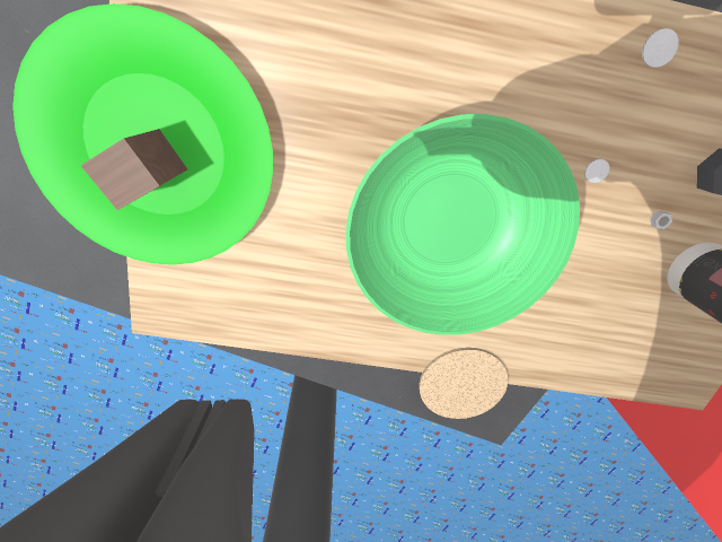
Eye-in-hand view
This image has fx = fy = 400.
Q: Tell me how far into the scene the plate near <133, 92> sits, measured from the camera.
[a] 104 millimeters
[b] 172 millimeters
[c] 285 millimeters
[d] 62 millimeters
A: [c] 285 millimeters
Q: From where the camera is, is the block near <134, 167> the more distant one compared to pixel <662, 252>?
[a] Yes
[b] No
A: [b] No
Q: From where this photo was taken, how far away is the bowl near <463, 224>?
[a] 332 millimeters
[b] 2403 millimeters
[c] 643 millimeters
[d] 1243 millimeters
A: [a] 332 millimeters
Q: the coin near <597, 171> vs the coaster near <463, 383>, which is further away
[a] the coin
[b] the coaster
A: [b] the coaster
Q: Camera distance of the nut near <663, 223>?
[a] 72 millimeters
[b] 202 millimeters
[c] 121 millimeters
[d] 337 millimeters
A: [d] 337 millimeters
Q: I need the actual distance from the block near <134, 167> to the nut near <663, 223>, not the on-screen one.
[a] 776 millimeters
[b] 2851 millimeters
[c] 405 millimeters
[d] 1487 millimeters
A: [c] 405 millimeters
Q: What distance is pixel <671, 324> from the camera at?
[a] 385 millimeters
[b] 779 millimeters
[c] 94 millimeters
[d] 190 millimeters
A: [a] 385 millimeters
